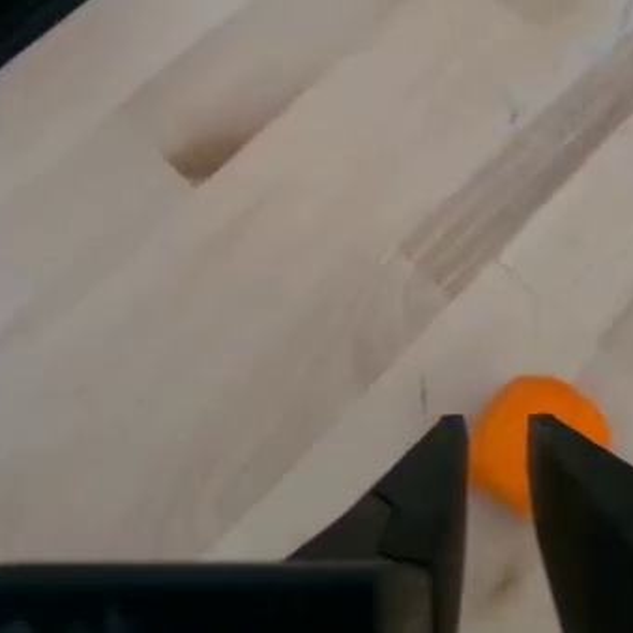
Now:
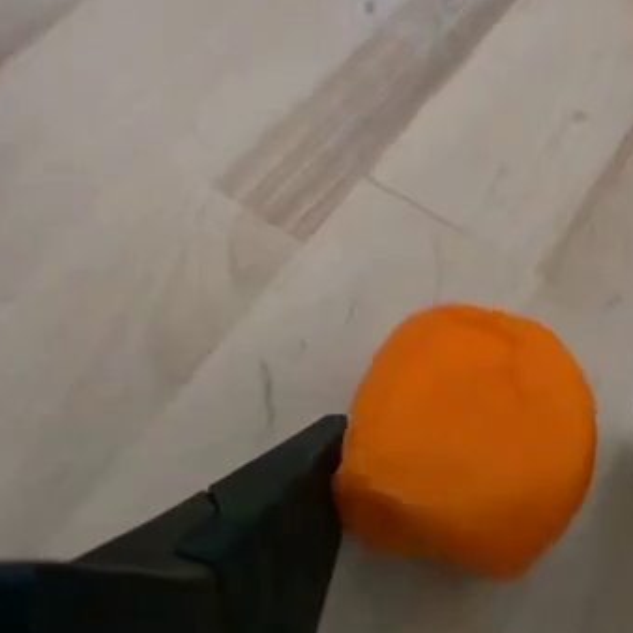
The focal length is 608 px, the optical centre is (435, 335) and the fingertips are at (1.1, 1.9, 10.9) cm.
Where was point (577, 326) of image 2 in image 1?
[615, 382]
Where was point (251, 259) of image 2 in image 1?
[417, 305]
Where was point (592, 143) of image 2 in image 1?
out of view
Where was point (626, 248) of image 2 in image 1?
out of view
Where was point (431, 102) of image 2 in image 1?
[549, 203]
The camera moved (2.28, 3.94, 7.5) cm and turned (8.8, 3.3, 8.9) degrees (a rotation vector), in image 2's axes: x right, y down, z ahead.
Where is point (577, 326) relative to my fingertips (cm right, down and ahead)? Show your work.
Match in image 1: (615, 382)
Lens distortion: small
Without the rotation = (615, 382) rotated by (-8.8, -3.3, -8.9) degrees = (593, 450)
Shift in y = 450 - 326 = 124 px
Pixels from centre = 450 - 335 = 115 px
Depth = (focal length * move down - pixels from centre * move ahead) / shift = (608 * 3.94 - 115 * 7.5) / 124 = (2395.52 - 862.5) / 124 = 1533.02 / 124 = 12.4 cm
Right of the camera = (x - centre x) * depth / focal length = (577 - 435) * 12.4 / 608 = 2.9 cm
Down from the camera = (y - centre y) * depth / focal length = (326 - 335) * 12.4 / 608 = -0.2 cm
From the fingertips = (right, down, depth) - fingertips = (2.9, -0.2, 12.4) - (1.1, 1.9, 10.9) = (1.8, -2.1, 1.5) cm
Would closing now pinch that exact spot? no
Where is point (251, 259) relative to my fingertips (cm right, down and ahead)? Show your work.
Match in image 1: (417, 305)
Lens distortion: small
Without the rotation = (417, 305) rotated by (-8.8, -3.3, -8.9) degrees = (385, 404)
Shift in y = 404 - 259 = 145 px
Pixels from centre = 404 - 335 = 69 px
Depth = (focal length * move down - pixels from centre * move ahead) / shift = (608 * 3.94 - 69 * 7.5) / 145 = (2395.52 - 517.5) / 145 = 1878.02 / 145 = 13.0 cm
Right of the camera = (x - centre x) * depth / focal length = (251 - 435) * 13.0 / 608 = -3.9 cm
Down from the camera = (y - centre y) * depth / focal length = (259 - 335) * 13.0 / 608 = -1.6 cm
From the fingertips = (right, down, depth) - fingertips = (-3.9, -1.6, 13.0) - (1.1, 1.9, 10.9) = (-5.0, -3.5, 2.1) cm
Would closing now pinch that exact spot? no
